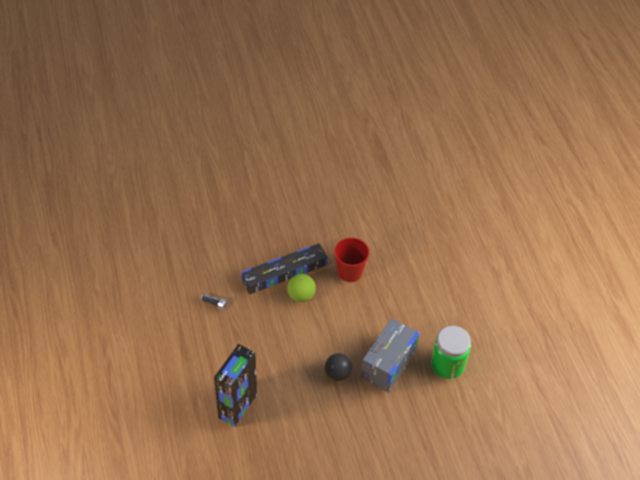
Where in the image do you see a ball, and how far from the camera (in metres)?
(338, 366), 2.151 metres

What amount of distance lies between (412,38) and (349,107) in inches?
12.09

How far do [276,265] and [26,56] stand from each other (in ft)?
3.079

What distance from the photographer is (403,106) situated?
8.737 ft

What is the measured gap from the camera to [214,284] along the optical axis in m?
2.327

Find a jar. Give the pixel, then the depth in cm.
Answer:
(450, 352), 212.1 cm

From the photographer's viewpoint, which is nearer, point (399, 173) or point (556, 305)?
point (556, 305)

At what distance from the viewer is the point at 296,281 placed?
89.41 inches

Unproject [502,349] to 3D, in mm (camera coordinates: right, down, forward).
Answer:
(386, 231, 2248)

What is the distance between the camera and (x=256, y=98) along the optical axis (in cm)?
266.6

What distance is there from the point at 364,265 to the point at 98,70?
3.011 feet

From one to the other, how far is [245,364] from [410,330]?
0.371 meters

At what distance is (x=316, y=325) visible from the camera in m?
2.271

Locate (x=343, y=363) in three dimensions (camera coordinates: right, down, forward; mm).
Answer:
(48, 250, 2154)

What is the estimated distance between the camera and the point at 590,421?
2152mm

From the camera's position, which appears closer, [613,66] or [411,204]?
[411,204]

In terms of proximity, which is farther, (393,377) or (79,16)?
(79,16)

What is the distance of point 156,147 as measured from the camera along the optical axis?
8.397ft

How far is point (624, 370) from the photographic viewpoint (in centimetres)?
222.5
